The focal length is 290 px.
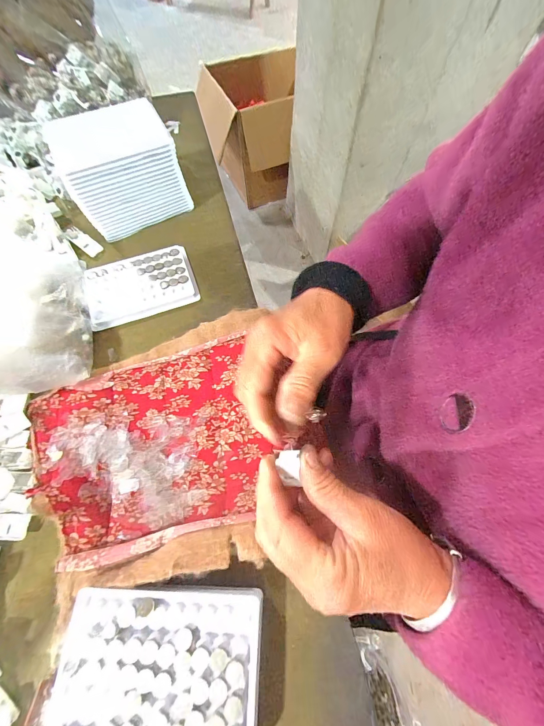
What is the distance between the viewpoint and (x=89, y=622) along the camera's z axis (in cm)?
20.8

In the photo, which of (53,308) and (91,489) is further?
(53,308)

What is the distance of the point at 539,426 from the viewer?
0.16 m

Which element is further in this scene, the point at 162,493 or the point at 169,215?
the point at 169,215

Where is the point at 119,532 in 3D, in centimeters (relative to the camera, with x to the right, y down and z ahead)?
(-13.1, 14.5, 25.0)

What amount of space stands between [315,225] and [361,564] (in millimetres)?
1291

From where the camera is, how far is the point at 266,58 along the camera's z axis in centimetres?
137.0

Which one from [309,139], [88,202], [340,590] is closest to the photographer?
[340,590]

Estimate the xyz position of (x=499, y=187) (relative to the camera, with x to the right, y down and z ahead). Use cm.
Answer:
(15.6, -12.0, 20.0)

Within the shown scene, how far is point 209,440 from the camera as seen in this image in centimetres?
28.2

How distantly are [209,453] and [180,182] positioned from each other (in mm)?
342

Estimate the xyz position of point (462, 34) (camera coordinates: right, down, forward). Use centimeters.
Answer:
(47.2, -81.2, 72.3)

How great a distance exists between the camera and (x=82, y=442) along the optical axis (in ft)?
0.92

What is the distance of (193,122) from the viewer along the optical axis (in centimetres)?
51.1

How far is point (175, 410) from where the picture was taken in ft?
0.97

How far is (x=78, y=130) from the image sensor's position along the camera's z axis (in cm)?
35.1

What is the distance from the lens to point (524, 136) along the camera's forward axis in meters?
0.19

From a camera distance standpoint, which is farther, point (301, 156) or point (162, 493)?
point (301, 156)

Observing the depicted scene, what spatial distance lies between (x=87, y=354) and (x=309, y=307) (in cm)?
25.3

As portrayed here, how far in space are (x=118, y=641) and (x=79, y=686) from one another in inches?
1.19

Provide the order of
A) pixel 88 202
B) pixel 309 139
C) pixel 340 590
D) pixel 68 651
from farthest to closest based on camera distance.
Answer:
pixel 309 139, pixel 88 202, pixel 68 651, pixel 340 590

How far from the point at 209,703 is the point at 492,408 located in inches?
10.28

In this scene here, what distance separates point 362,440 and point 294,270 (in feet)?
3.85
